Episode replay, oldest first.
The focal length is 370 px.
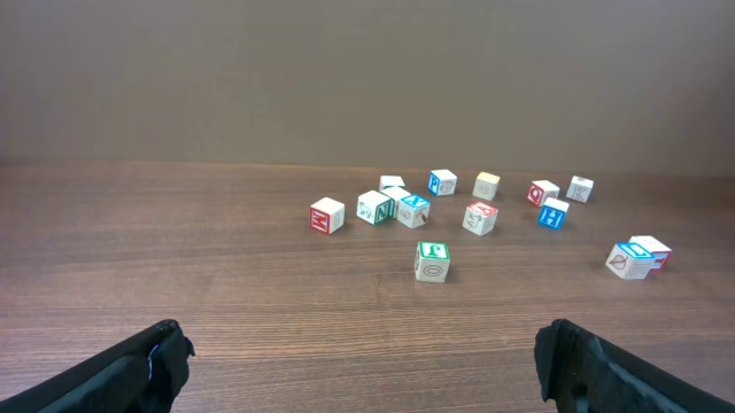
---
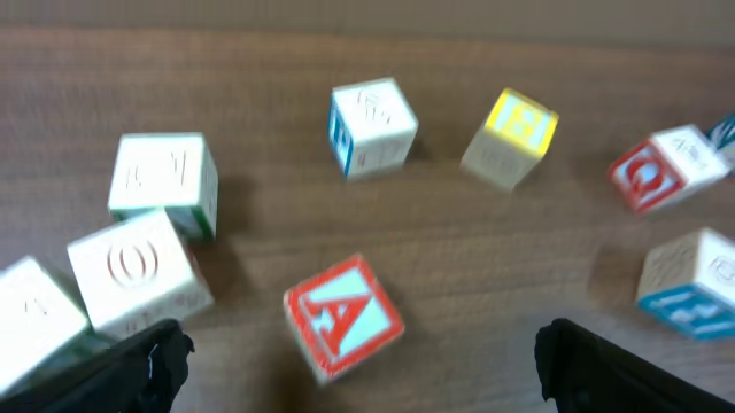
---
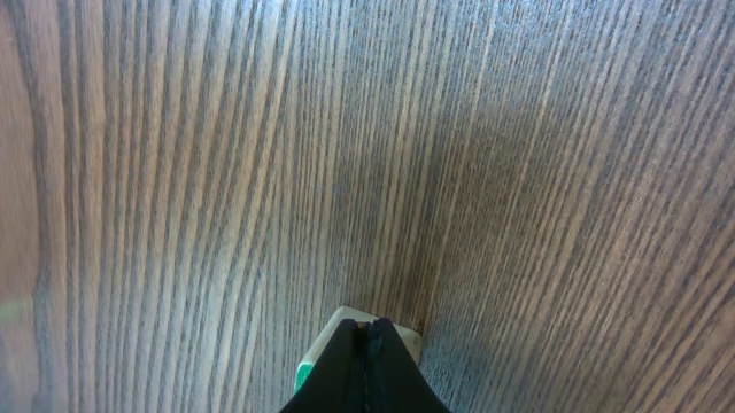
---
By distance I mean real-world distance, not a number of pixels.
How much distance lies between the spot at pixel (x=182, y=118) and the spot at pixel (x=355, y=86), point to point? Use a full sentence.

The distance of the spot at pixel (x=182, y=118) from the spot at pixel (x=355, y=86) is about 6.2 centimeters.

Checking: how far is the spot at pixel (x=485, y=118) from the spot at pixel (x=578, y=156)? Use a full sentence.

The estimated distance from the spot at pixel (x=578, y=156) to the spot at pixel (x=485, y=118) is 2.5 centimeters.

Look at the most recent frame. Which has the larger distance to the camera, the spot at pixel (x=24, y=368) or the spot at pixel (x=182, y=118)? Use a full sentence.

Of the two, the spot at pixel (x=24, y=368) and the spot at pixel (x=182, y=118), the farther is the spot at pixel (x=24, y=368).

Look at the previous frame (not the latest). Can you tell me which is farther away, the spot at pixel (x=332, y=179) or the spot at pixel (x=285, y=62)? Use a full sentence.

Between the spot at pixel (x=332, y=179) and the spot at pixel (x=285, y=62), the object deeper in the scene is the spot at pixel (x=285, y=62).

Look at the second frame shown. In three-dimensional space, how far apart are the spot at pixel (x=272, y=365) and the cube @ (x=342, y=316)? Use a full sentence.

The cube @ (x=342, y=316) lies at a distance from the spot at pixel (x=272, y=365) of about 3.5 centimeters.

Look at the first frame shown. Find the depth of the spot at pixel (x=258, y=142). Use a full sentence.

The spot at pixel (x=258, y=142) appears at a camera distance of 59.1 centimeters.

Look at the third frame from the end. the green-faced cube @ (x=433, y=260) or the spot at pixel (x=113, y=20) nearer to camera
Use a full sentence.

For the green-faced cube @ (x=433, y=260) versus the spot at pixel (x=113, y=20), closer to the camera is the green-faced cube @ (x=433, y=260).

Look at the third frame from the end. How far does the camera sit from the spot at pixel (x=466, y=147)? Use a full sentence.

The spot at pixel (x=466, y=147) sits 64.1 centimeters from the camera.

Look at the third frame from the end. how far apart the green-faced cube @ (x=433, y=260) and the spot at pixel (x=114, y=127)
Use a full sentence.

As the crow flies, the green-faced cube @ (x=433, y=260) to the spot at pixel (x=114, y=127) is 50.8 centimeters.

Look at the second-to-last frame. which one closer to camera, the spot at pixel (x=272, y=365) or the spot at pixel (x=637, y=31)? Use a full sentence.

The spot at pixel (x=272, y=365) and the spot at pixel (x=637, y=31) differ in depth, and the closer of them is the spot at pixel (x=272, y=365).

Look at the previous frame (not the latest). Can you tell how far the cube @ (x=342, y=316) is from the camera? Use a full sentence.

The camera sees the cube @ (x=342, y=316) at a depth of 12.7 centimeters.

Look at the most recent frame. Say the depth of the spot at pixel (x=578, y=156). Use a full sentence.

The spot at pixel (x=578, y=156) appears at a camera distance of 9.3 centimeters.

